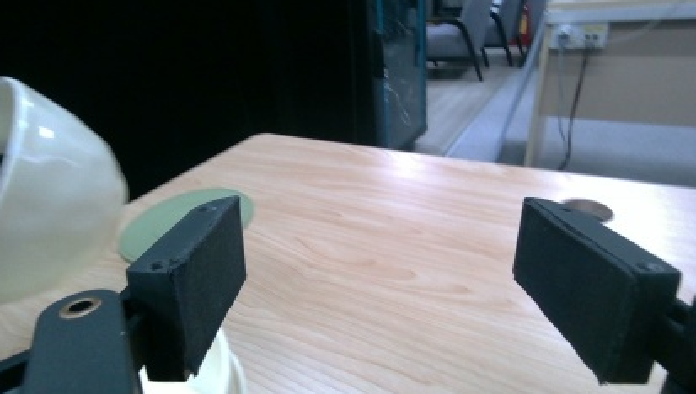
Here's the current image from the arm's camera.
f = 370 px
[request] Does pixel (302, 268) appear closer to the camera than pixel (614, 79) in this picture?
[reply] yes
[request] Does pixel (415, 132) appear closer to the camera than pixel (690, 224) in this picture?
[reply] no
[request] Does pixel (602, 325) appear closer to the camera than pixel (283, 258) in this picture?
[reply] yes
